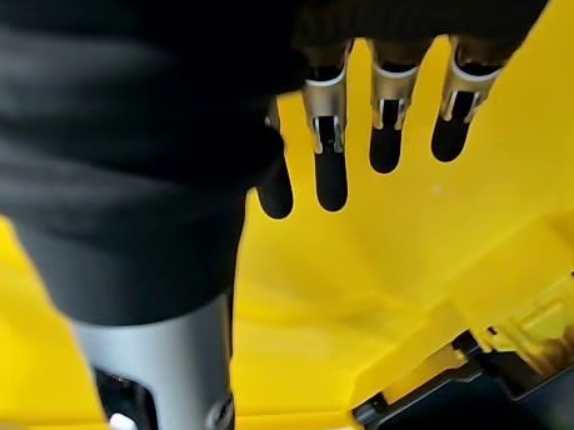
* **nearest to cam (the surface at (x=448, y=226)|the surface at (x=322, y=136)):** the surface at (x=322, y=136)
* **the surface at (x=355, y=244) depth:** 9 inches
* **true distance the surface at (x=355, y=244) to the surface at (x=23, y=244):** 8 inches
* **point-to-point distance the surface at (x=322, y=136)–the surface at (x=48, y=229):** 4 inches
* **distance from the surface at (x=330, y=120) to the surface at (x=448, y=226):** 5 inches
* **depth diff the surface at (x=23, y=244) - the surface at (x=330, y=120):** -3 inches
